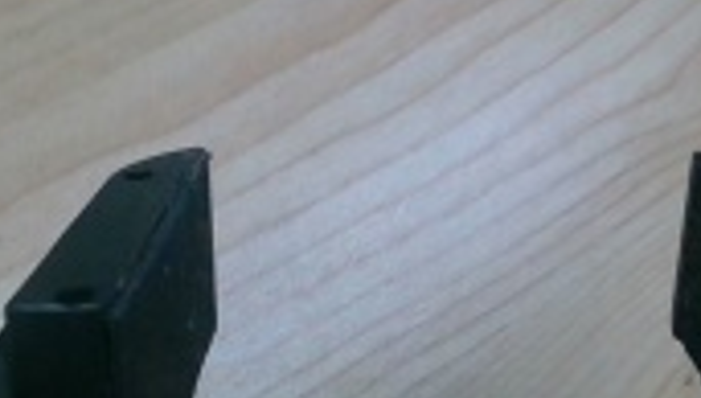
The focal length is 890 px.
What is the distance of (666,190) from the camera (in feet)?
0.535

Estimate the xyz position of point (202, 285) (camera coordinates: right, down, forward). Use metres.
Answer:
(-0.016, 0.009, 0.098)

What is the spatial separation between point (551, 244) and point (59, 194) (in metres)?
0.087

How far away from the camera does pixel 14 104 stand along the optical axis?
168mm

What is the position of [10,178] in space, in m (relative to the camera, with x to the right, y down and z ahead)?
(-0.061, -0.004, 0.159)

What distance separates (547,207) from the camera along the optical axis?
0.160 metres

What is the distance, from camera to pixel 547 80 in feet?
0.576

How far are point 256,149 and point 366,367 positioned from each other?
0.046 meters

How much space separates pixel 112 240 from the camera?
0.082 m

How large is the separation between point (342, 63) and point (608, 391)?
0.260 feet

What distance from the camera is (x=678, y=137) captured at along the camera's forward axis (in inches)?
6.67

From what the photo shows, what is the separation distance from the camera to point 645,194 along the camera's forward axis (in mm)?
162

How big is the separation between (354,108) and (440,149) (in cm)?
1.8

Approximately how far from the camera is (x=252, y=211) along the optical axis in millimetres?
157

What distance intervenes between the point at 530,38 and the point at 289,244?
6.8 centimetres

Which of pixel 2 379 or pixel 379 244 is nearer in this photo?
pixel 2 379

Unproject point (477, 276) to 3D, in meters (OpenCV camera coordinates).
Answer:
(0.022, 0.013, 0.152)

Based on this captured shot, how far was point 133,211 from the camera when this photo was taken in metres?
0.087

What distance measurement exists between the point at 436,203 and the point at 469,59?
35 millimetres

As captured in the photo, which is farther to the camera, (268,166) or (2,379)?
(268,166)
